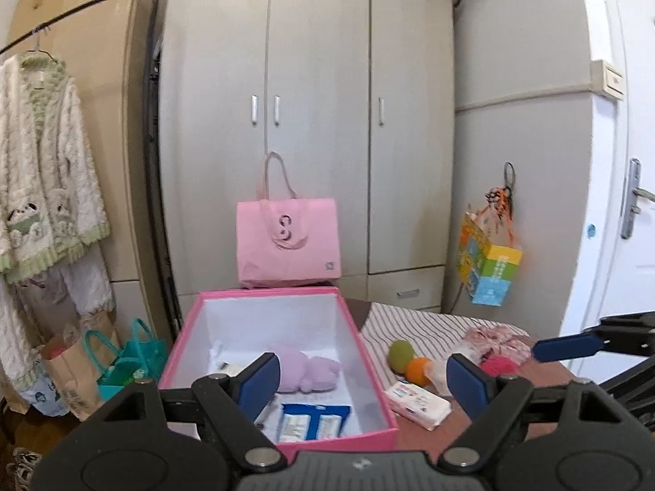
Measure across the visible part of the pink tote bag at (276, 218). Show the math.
True size ≈ 31.0 cm
Opposite edges: (236, 221), (336, 215)
Size in pixels = √((336 − 236)² + (221 − 215)²) = 100 px
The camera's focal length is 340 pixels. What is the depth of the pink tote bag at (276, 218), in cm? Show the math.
Depth = focal length × true size ÷ size in pixels = 340 × 31.0 ÷ 100 = 105.4 cm
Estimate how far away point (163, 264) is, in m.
1.026
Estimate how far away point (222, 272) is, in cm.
108.0
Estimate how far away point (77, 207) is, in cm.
78.1
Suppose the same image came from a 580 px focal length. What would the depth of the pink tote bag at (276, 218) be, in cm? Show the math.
Depth = focal length × true size ÷ size in pixels = 580 × 31.0 ÷ 100 = 179.8 cm
